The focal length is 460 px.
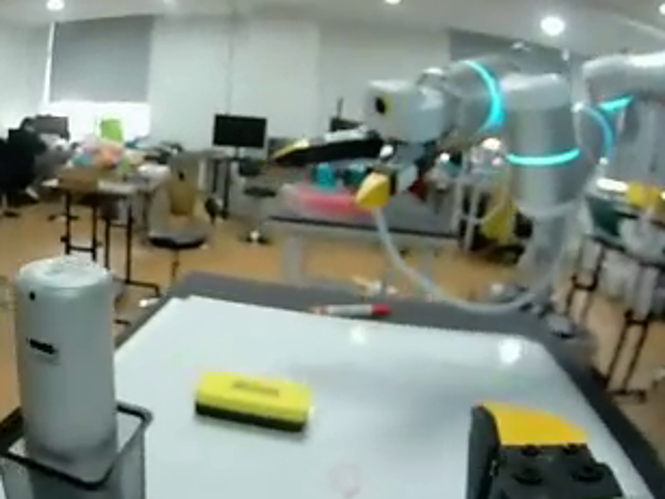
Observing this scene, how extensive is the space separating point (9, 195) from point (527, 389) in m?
5.520

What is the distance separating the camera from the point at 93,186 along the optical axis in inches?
74.89

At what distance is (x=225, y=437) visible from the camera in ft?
1.267

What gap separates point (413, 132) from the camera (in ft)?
1.690

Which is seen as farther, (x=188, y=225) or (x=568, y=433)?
(x=188, y=225)

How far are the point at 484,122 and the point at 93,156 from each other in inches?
78.72

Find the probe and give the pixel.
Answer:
(70,368)

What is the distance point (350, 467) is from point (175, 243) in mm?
2304

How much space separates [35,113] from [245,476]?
6043mm

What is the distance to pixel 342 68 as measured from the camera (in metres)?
4.742

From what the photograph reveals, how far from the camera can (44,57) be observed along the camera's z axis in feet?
15.372

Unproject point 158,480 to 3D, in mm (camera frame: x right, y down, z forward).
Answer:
(-125, 187, 311)

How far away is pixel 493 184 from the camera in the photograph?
471.4 cm

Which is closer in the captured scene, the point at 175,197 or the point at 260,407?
the point at 260,407

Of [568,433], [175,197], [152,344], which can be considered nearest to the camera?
[568,433]

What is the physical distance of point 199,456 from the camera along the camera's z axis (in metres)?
0.352

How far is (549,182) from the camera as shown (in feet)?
1.766

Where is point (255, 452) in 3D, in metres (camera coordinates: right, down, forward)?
(-0.059, 0.180, 0.373)
